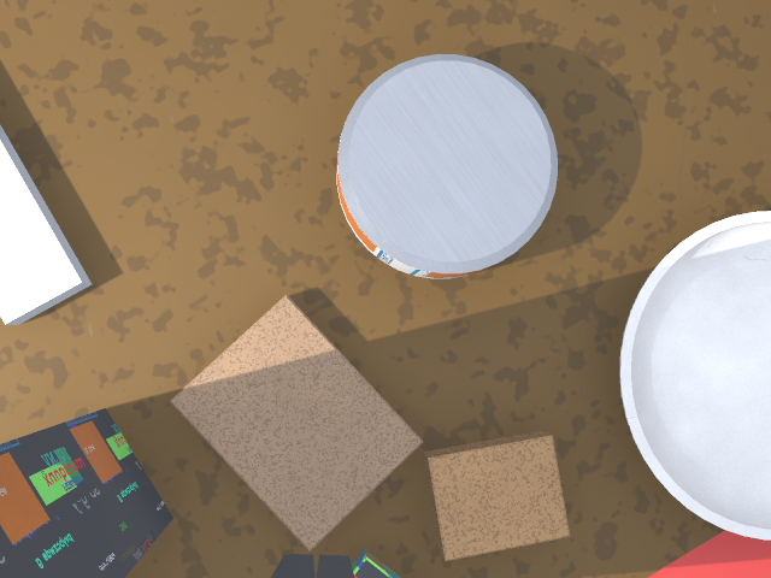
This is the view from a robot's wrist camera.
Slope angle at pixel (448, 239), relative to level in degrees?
0 deg

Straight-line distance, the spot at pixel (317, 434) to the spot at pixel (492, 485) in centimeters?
7 centimetres

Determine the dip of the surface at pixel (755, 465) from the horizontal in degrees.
0 deg

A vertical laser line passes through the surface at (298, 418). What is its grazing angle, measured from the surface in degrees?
90 deg

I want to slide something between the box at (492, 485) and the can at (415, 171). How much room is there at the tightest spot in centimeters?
7 centimetres

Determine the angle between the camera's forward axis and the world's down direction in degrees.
6 deg

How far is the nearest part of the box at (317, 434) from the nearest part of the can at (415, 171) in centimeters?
4 centimetres

